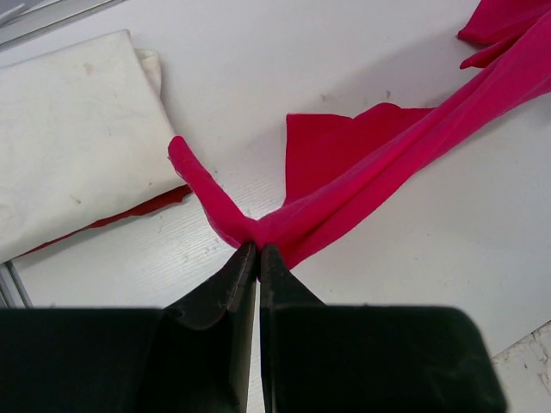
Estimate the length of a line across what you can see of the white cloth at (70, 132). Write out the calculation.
Actual size ≈ 20.6 cm
Opposite edges: (46, 54), (98, 219)
Apparent size = √((98 − 46)² + (219 − 54)²) = 173 px
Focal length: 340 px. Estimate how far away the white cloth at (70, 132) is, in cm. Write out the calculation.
Distance from the camera = focal length × actual size / apparent size = 340 × 20.6 / 173 = 40.5 cm
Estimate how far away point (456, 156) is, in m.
0.497
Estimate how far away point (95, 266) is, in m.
0.443
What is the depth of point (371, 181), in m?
0.178
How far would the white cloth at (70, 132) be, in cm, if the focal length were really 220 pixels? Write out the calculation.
Distance from the camera = focal length × actual size / apparent size = 220 × 20.6 / 173 = 26.2 cm
